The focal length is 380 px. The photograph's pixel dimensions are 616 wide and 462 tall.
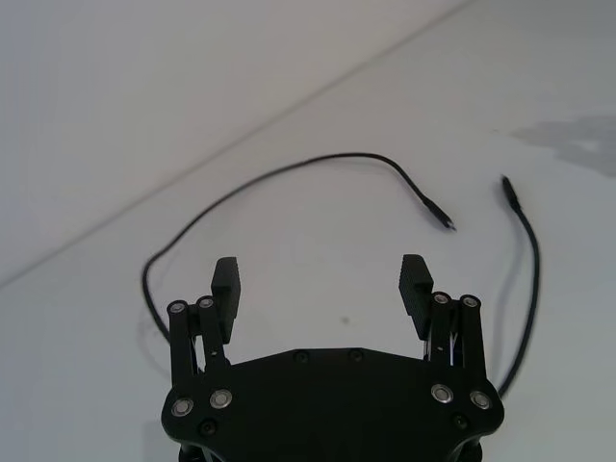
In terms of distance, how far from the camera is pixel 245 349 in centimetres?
30.2

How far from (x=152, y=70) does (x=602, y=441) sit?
49.3 cm

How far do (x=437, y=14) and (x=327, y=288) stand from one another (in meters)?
0.590

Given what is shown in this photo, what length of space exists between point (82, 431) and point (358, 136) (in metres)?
0.403

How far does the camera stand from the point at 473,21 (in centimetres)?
61.4

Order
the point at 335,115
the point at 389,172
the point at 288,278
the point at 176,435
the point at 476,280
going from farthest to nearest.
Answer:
the point at 335,115 → the point at 389,172 → the point at 288,278 → the point at 476,280 → the point at 176,435

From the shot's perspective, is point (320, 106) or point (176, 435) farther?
point (320, 106)

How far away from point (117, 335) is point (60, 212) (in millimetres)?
178

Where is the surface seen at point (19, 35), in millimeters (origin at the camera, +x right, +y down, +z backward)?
(-260, -179, -340)

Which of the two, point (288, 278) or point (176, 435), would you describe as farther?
point (288, 278)

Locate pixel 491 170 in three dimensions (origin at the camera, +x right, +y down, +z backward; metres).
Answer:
(0.176, -0.059, -0.360)

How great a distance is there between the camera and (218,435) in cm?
8.9

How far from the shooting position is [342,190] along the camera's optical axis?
40.6cm

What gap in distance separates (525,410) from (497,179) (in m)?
0.208

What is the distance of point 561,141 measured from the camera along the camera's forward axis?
36.1cm

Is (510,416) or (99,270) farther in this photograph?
(99,270)

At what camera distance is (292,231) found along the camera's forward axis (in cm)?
38.3

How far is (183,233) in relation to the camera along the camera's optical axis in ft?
1.381

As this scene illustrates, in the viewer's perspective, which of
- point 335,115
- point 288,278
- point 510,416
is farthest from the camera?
point 335,115

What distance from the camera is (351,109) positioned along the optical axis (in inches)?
20.35

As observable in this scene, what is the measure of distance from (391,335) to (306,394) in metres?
0.190

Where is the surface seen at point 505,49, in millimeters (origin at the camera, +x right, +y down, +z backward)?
(276, -255, -521)

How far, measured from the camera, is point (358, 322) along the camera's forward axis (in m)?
0.290
